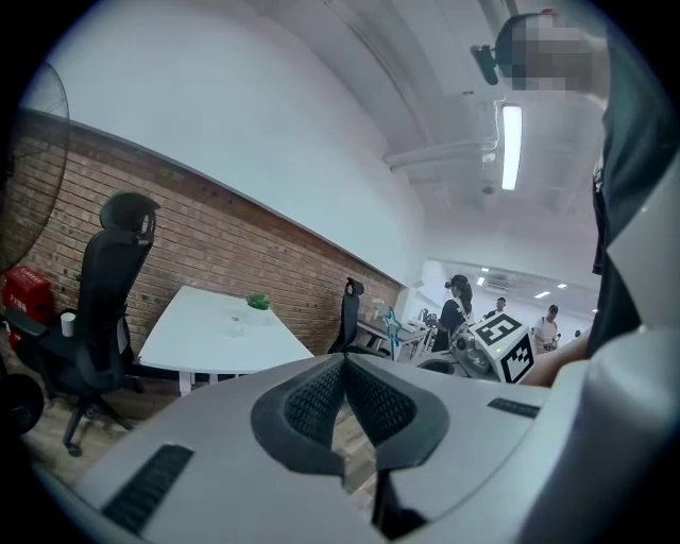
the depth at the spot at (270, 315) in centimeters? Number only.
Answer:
96.5
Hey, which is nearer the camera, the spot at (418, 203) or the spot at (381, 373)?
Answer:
spot at (381, 373)
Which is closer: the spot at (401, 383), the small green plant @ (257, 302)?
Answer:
spot at (401, 383)
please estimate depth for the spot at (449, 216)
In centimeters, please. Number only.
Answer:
271.4
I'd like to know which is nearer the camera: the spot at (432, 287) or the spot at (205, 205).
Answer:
spot at (205, 205)
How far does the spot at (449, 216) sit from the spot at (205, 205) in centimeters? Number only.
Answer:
361.2
